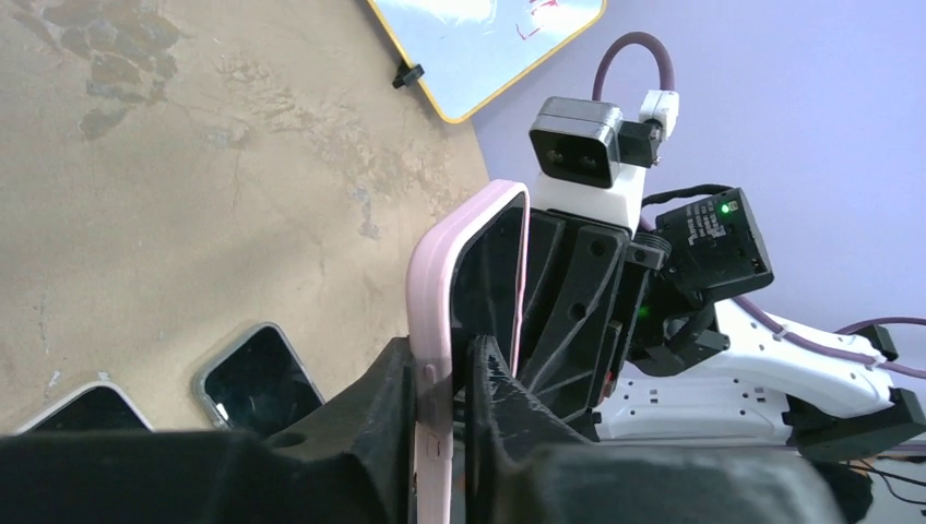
How far is it, along the gripper's heading, from the fingertips to the black phone at [94, 409]?
roughly 3 centimetres
Is the gap between the fingertips and the pink rubbery phone case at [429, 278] smaller than 2.1 centimetres? Reply YES or NO.
NO
Operator check: the black phone at [94, 409] left or right of TCP?
left
